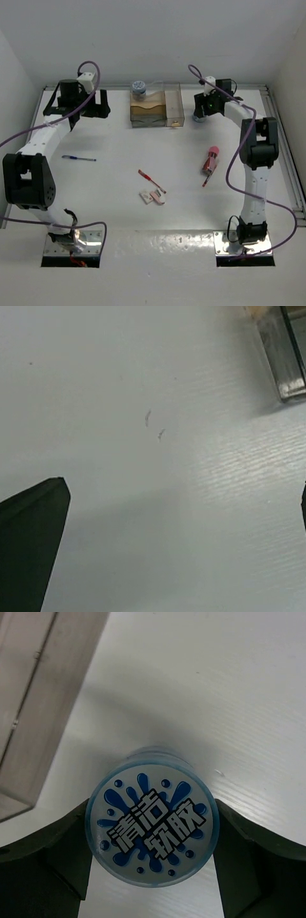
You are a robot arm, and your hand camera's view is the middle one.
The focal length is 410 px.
Input: What's the z-distance of the spot at (46,534) from the camera?
Output: Approx. 13.7 cm.
Input: Between the spot at (48,491) and the spot at (91,502), how far is it?
Output: Approx. 19.0 cm.
Input: Is the spot at (48,491) less than 6 cm away from where the picture was taken? Return a boolean.
Output: False
